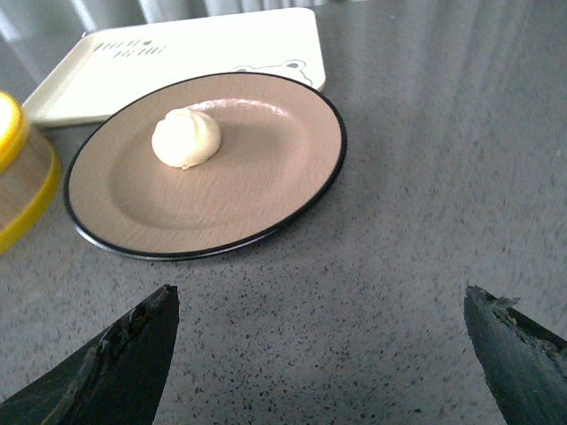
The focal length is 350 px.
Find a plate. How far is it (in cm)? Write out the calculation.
Position in the image: (138, 207)
Edge pixels: (68, 211), (342, 120)
Span in the image = √((342 - 68)² + (211 - 120)²) = 289 px
Actual span ≈ 21.6 cm
Distance from the camera = focal length · actual span / span in the image = 350 · 21.6 / 289 = 26.2 cm
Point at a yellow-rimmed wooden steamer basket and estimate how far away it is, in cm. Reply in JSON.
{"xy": [30, 168], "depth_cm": 30.9}
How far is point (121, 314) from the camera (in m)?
0.24
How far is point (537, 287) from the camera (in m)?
0.23
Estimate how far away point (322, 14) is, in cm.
56.4
